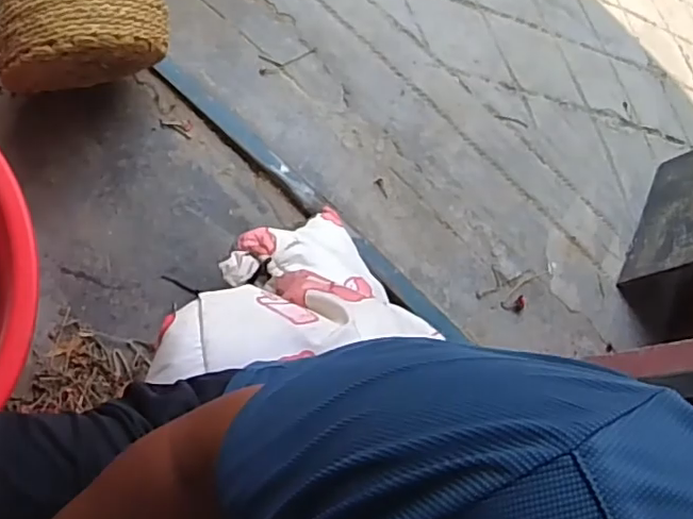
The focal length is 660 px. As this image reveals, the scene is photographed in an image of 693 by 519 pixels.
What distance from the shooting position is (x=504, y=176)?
1.334 metres

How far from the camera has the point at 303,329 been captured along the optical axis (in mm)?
668

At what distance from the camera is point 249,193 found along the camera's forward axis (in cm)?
111.8

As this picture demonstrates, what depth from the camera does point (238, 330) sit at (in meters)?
0.648

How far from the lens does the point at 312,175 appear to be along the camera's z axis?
115.1 cm

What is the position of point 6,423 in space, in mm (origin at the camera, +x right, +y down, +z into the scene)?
(-270, 148, 480)

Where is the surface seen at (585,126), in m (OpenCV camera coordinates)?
(0.607, -0.291, 1.526)

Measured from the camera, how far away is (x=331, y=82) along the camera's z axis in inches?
47.74

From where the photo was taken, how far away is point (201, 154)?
43.26 inches

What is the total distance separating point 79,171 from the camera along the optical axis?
103.1 centimetres

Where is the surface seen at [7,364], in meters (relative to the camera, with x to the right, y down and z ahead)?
(-0.429, 0.151, 0.767)

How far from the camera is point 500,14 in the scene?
1.536 m
